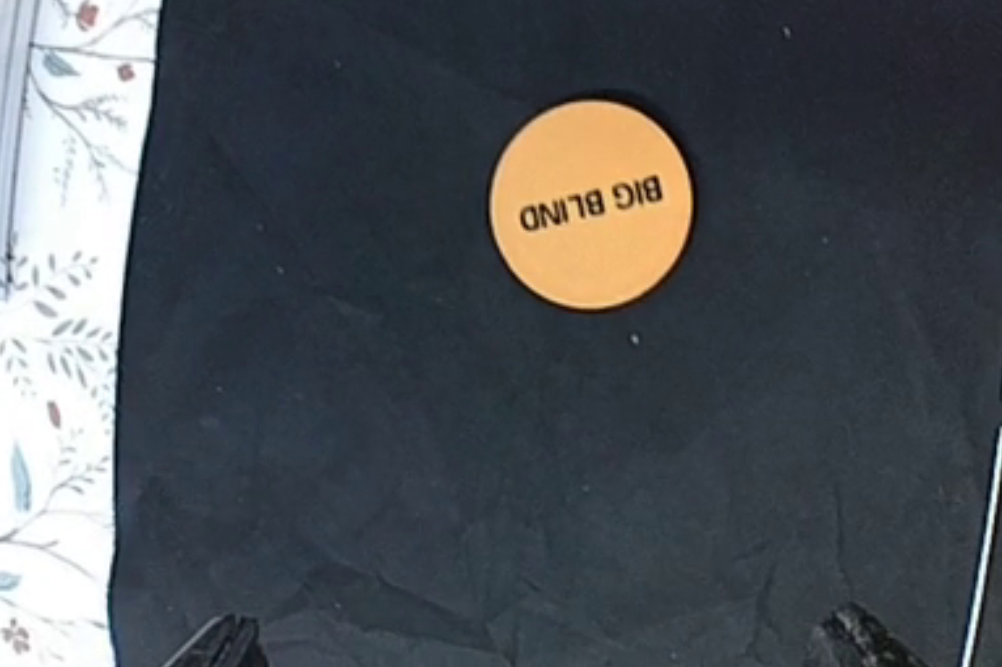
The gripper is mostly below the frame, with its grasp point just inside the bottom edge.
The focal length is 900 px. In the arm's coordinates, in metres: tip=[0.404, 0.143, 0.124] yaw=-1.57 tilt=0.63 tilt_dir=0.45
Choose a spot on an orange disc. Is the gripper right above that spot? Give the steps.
Orange disc: pixel (592, 197)
Where the gripper would land: (681, 478)
Offset right in the picture ≈ -0.019 m
Offset up in the picture ≈ 0.066 m
Picture right, in the arm's axes = (cos(yaw), sin(yaw)) = (cos(-1.57), sin(-1.57)) = (0.001, -1.000)
Picture up, in the arm's axes = (-sin(yaw), cos(yaw)) = (1.000, 0.001)
Move = offset right · picture right + offset up · picture up = -0.019 · (0.001, -1.000) + 0.066 · (1.000, 0.001) = (0.066, 0.019) m
Target = tip + move = (0.404, 0.143) + (0.066, 0.019) = (0.470, 0.162) m
Length of the move = √(0.066² + 0.019²) = 0.069 m
Lined up (within 0.02 m)? 0.069 ≥ 0.02, so no
